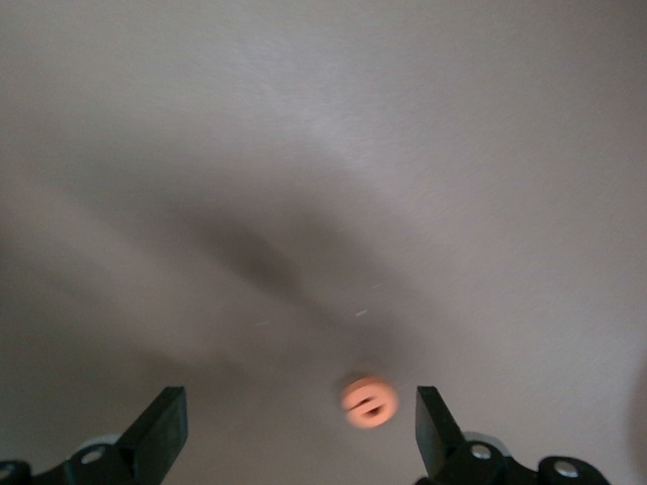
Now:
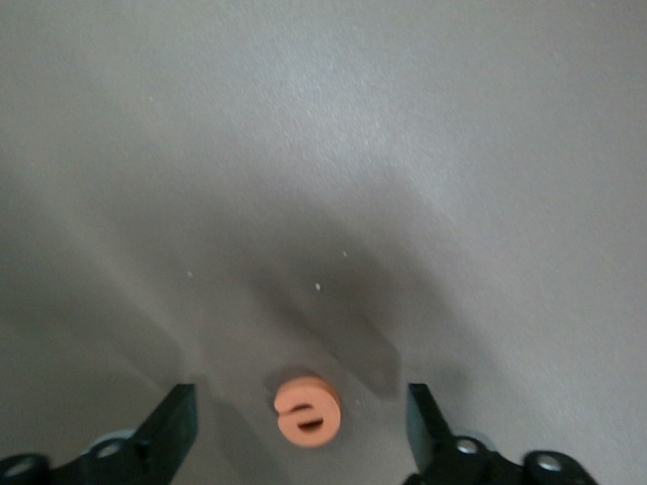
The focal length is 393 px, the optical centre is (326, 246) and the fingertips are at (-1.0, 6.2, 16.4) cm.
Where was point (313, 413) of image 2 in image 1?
[374, 403]
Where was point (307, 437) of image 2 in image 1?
[373, 419]
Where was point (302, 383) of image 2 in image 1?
[362, 384]
